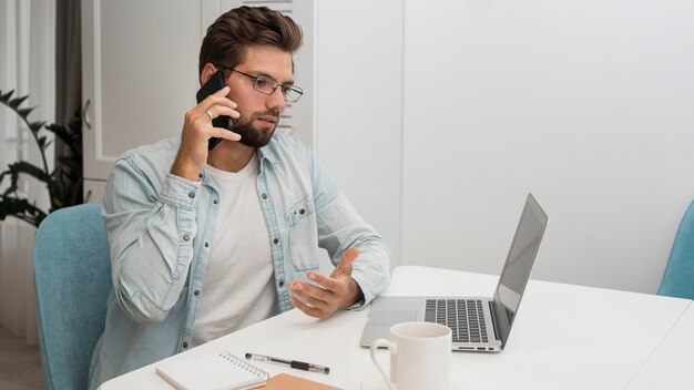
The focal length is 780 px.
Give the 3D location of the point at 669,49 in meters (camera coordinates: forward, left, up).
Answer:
(2.48, -1.03, 0.47)

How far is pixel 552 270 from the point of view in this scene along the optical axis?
2746mm

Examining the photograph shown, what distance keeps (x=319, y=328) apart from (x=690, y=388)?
2.12 ft

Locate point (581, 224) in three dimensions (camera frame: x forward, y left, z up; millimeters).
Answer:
(2676, -809, -101)

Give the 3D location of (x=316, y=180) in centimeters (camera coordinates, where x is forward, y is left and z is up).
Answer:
(194, 8, 4)

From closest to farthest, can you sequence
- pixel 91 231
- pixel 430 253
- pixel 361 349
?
pixel 361 349 → pixel 91 231 → pixel 430 253

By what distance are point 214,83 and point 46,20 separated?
2.61 meters

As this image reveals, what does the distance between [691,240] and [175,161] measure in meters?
1.62

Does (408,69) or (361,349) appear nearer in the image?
(361,349)

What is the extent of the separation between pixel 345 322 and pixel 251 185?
476 mm

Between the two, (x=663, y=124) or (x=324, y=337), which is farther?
(x=663, y=124)

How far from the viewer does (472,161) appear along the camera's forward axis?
2840 millimetres

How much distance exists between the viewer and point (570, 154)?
2.67 meters

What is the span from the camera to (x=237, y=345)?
4.48ft

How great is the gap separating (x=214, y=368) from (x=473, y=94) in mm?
1862

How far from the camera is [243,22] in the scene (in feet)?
5.96

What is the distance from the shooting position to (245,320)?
1753 millimetres

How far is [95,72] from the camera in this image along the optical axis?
357cm

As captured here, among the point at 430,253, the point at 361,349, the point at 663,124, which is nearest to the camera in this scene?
the point at 361,349

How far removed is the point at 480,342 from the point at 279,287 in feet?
1.93

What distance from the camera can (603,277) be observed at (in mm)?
2666

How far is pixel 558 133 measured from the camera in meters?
2.68

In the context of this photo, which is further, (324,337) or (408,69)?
(408,69)
